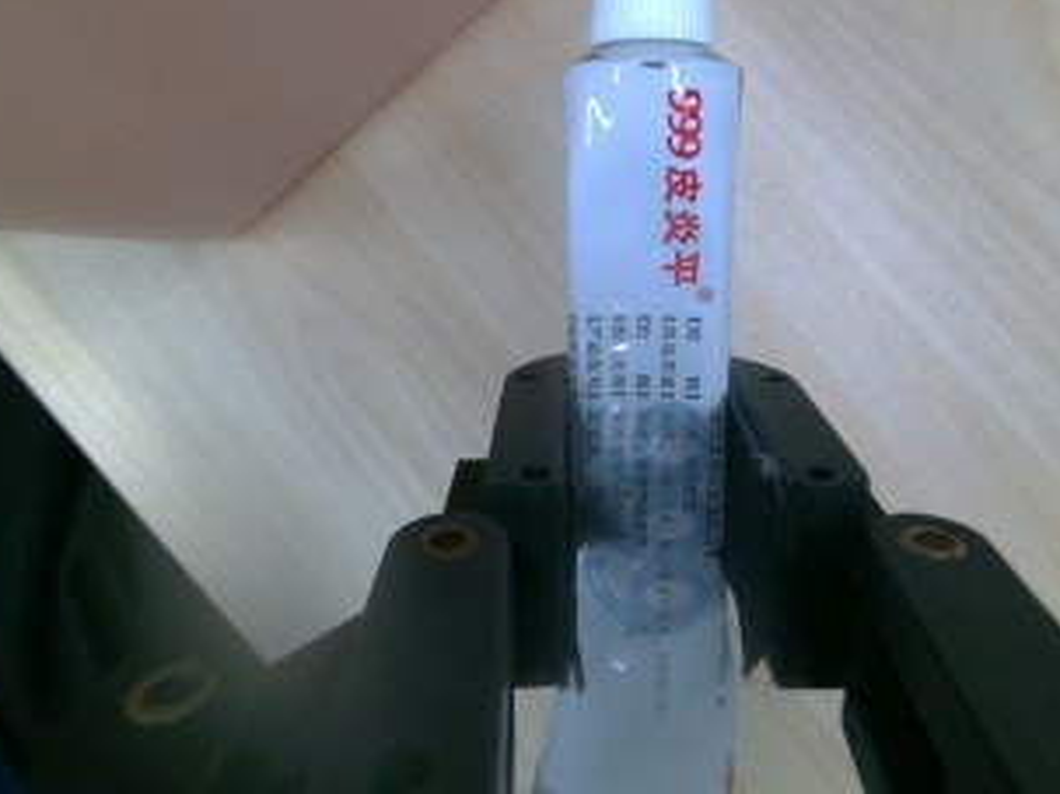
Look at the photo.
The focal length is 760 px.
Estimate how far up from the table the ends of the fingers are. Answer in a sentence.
The tool tip's height over the table is 80 millimeters.

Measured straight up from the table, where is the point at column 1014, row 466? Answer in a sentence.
Measured up from the table, the point at column 1014, row 466 is at 0 millimeters.

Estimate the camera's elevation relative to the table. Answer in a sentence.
The camera is 191 millimeters above the table.

